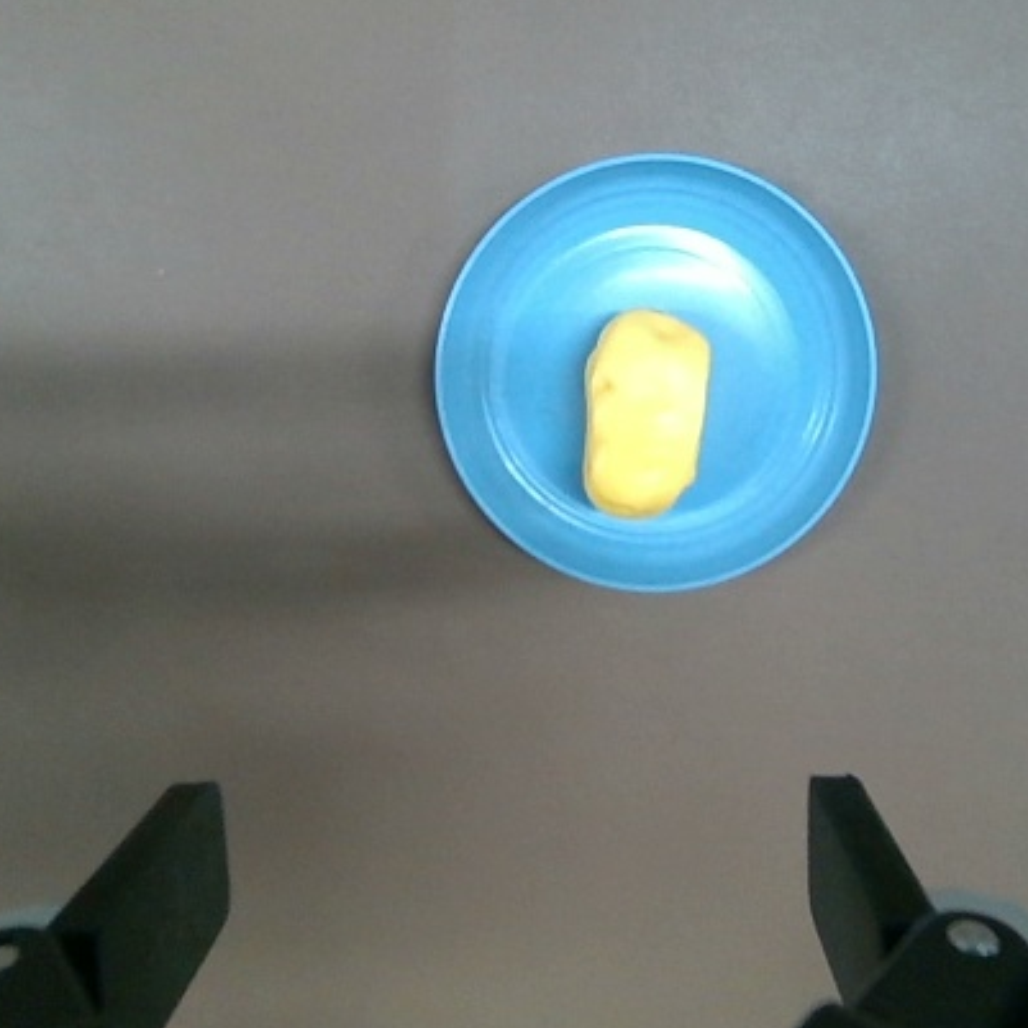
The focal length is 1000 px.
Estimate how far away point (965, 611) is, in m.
0.480
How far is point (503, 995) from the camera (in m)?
0.528
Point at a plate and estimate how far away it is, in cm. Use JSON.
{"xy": [693, 239], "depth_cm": 44.7}
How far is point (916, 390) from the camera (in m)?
0.461
